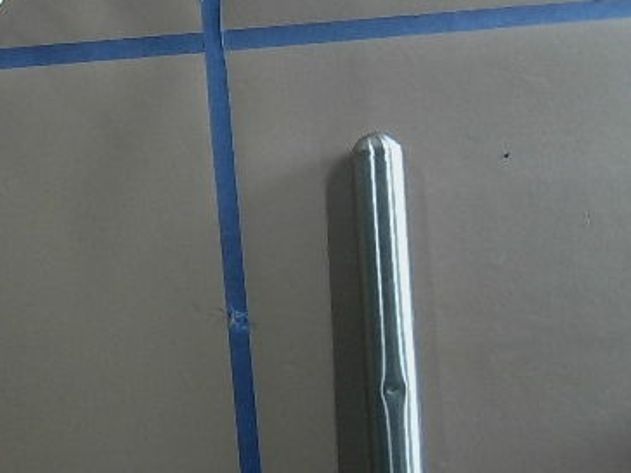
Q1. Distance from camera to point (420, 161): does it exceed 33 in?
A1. nope

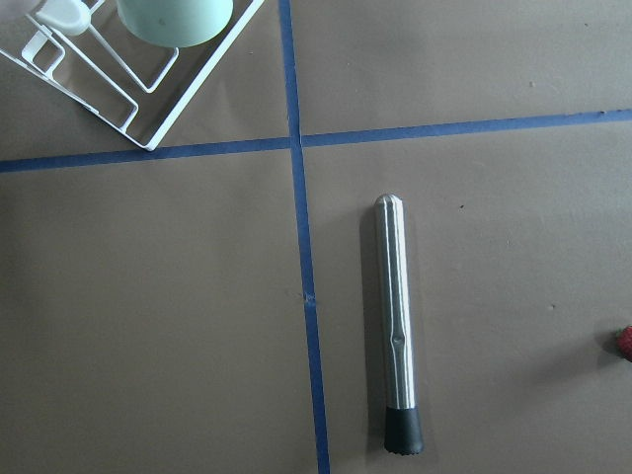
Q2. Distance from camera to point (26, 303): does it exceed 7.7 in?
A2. yep

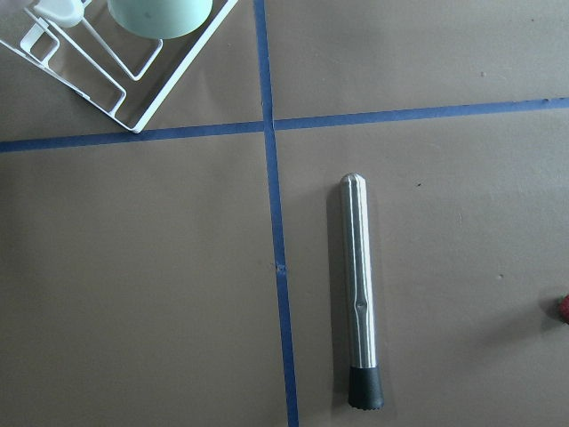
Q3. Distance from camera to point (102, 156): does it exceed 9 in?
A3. yep

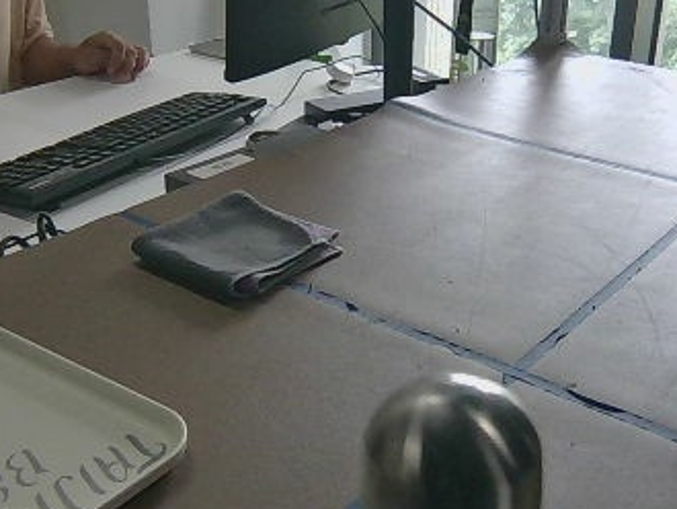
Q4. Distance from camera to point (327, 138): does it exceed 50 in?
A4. nope

